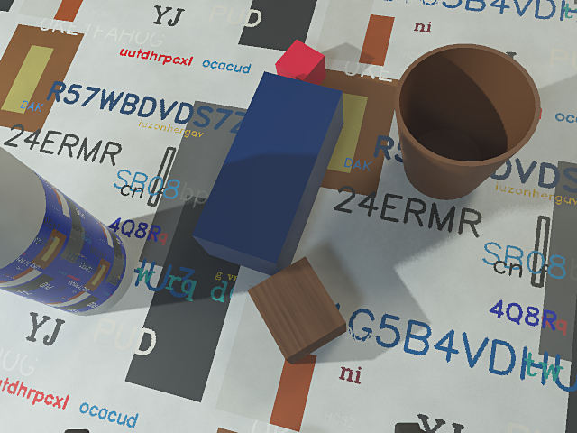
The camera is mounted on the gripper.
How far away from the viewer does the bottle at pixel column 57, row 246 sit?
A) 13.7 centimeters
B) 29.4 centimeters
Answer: B
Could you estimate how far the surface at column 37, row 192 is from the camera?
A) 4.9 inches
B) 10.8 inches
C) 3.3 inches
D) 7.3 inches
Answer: B
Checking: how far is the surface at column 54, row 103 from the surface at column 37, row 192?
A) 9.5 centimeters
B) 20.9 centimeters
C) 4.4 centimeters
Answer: B
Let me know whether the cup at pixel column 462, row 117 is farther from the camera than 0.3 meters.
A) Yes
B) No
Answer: A
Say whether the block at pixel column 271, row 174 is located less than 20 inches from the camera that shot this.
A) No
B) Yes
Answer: B
